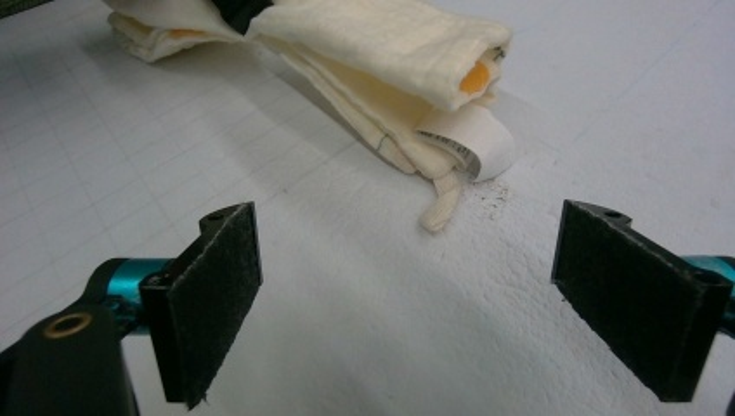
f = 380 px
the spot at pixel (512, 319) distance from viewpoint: 13 centimetres
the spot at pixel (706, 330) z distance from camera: 6 centimetres
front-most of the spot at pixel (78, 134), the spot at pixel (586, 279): the spot at pixel (586, 279)
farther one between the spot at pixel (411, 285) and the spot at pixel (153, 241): the spot at pixel (153, 241)
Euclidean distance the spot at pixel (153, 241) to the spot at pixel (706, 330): 18 centimetres
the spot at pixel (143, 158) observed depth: 20 centimetres
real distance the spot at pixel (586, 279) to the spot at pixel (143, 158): 20 centimetres
